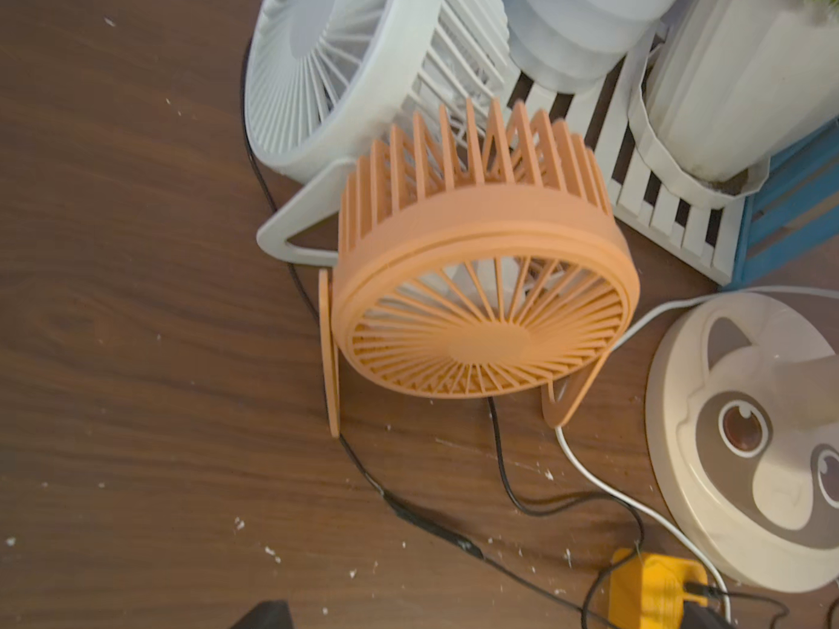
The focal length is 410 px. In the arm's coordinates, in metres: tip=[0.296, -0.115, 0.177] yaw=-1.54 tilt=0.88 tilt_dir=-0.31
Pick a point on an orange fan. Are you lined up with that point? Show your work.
Orange fan: at (484, 289)
Spot straight below the gripper: (378, 562)
Gap right in the picture ≈ 0.009 m
Gap up in the picture ≈ 0.093 m
Picture right, in the arm's axes = (cos(yaw), sin(yaw)) = (cos(-1.54), sin(-1.54)) = (0.031, -1.000)
Picture up, in the arm's axes = (-sin(yaw), cos(yaw)) = (1.000, 0.031)
Move = gap right · picture right + gap up · picture up = 0.009 · (0.031, -1.000) + 0.093 · (1.000, 0.031) = (0.093, -0.006) m
Goal = tip + move = (0.296, -0.115) + (0.093, -0.006) = (0.389, -0.121) m
Length of the move = √(0.093² + (-0.006)²) = 0.093 m
Lined up (within 0.02 m)? 0.093 ≥ 0.02, so no
